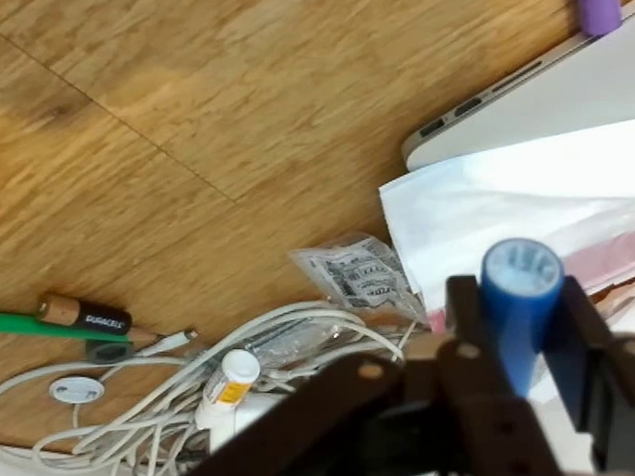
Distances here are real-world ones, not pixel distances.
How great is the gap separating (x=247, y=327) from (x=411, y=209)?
5.24 inches

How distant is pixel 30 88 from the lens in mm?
261

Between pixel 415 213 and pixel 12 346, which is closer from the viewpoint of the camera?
pixel 415 213

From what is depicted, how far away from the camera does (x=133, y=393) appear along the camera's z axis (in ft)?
1.556

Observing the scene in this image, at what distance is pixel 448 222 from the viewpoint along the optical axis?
37.2 cm

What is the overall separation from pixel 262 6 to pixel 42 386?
0.296 meters

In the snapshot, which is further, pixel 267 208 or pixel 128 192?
pixel 267 208

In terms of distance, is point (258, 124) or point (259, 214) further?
point (259, 214)

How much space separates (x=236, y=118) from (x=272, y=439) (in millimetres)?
213

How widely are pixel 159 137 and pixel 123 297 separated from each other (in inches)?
4.89

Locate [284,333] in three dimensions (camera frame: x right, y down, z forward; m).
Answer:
(-0.021, 0.064, 0.454)

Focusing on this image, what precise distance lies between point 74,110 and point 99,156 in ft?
0.090

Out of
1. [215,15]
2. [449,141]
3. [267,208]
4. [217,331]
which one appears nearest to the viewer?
[215,15]

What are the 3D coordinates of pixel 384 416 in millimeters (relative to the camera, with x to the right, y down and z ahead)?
(11, 30, 115)

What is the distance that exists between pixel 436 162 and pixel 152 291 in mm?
172

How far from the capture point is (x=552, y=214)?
35.4cm

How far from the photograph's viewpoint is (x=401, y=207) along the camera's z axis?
0.350 metres

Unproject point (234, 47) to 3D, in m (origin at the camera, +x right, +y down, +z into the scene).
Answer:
(-0.031, -0.073, 0.268)

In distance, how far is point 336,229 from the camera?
0.386 m

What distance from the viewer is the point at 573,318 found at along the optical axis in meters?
0.140

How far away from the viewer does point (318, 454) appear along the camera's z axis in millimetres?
100

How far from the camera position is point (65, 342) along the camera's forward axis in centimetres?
40.5

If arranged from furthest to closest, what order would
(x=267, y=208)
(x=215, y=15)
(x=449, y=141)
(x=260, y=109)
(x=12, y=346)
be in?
(x=12, y=346) → (x=267, y=208) → (x=449, y=141) → (x=260, y=109) → (x=215, y=15)
